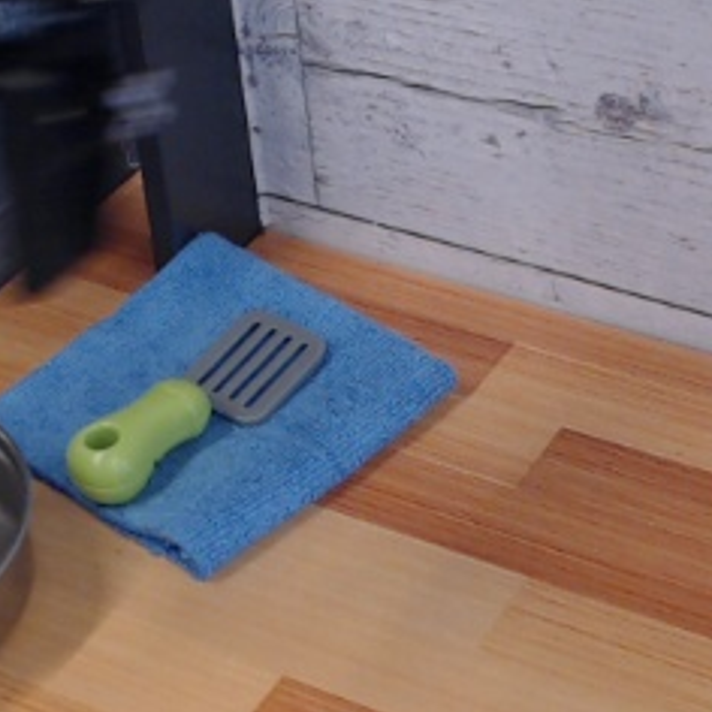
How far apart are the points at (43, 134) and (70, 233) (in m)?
0.034
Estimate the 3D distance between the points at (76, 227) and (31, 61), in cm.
4.2
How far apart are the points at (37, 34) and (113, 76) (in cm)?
1.5
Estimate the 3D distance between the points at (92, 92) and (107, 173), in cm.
3.1
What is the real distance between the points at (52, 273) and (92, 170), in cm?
2.5
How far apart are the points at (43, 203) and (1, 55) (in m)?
0.029
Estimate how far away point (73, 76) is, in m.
0.347
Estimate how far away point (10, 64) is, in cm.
34.3
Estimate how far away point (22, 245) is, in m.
0.366
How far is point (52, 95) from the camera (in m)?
0.342
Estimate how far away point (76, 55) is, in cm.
34.6
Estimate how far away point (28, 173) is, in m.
0.352
